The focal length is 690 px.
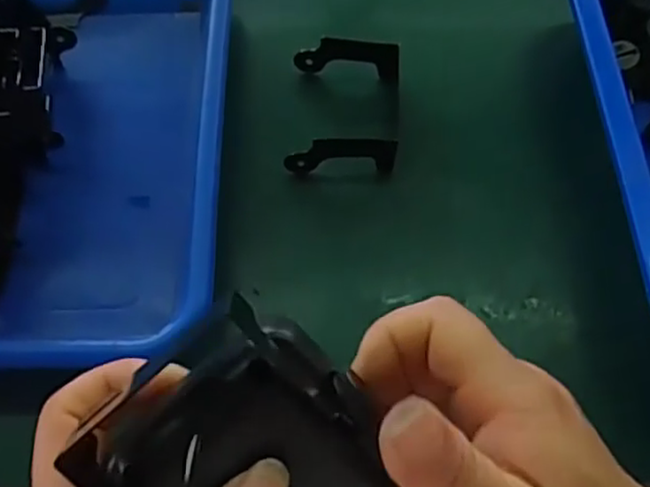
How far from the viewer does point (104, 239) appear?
1.047 feet

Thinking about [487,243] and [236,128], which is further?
[236,128]

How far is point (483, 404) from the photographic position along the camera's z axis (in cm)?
20.0

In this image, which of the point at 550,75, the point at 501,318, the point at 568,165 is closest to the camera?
the point at 501,318

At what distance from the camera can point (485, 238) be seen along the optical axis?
321 mm

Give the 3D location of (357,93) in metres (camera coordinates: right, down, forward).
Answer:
(0.017, -0.080, 0.367)

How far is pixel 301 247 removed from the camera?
323 millimetres

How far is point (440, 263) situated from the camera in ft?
1.040

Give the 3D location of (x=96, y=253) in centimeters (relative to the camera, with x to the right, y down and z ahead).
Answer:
(-10.5, 0.5, 31.5)

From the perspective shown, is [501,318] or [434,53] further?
[434,53]

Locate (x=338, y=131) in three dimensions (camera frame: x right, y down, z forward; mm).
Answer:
(7, -59, 360)

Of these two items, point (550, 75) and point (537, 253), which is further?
point (550, 75)

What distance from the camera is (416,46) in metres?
0.393

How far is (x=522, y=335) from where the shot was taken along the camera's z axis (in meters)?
0.297

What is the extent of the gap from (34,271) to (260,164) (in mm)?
118

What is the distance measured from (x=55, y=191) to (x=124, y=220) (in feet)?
0.124

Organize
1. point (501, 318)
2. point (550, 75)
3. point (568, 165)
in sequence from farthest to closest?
point (550, 75)
point (568, 165)
point (501, 318)

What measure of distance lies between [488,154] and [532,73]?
0.066m

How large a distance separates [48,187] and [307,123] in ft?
0.437

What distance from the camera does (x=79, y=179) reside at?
0.336 meters

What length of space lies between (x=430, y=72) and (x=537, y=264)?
0.129m

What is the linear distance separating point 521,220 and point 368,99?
0.103 meters

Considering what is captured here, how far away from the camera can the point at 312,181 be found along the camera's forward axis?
1.120ft
